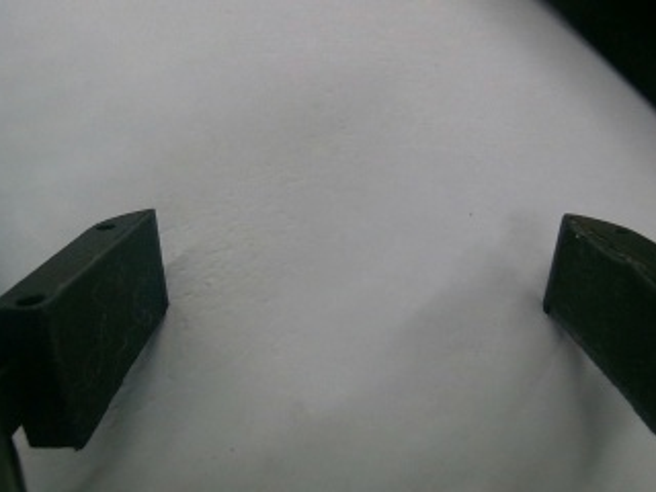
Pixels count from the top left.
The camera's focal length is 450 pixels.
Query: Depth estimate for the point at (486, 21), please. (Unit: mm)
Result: 143 millimeters
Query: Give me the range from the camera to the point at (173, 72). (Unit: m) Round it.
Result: 0.13 meters
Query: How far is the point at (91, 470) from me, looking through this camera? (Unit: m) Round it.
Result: 0.09 meters
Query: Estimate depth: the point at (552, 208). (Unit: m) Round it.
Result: 0.11 meters
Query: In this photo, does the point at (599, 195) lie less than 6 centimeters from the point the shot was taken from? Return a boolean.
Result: False
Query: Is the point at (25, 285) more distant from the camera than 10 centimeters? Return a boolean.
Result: False
